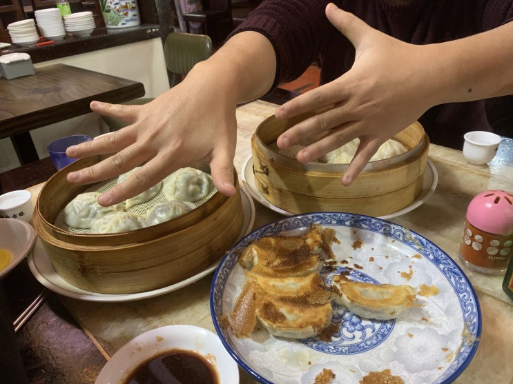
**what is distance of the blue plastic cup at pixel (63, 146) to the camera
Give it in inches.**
Approx. 33.5 inches

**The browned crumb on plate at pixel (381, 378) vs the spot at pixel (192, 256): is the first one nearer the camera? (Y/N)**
Y

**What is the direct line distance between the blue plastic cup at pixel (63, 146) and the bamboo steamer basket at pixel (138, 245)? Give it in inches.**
Approx. 15.4 inches

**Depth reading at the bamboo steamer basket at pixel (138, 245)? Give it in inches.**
Approx. 21.0 inches

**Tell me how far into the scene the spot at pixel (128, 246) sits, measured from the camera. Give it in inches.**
Approx. 21.1 inches

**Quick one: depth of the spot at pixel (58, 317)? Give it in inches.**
Approx. 22.2 inches

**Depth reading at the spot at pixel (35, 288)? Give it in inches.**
Approx. 23.5 inches

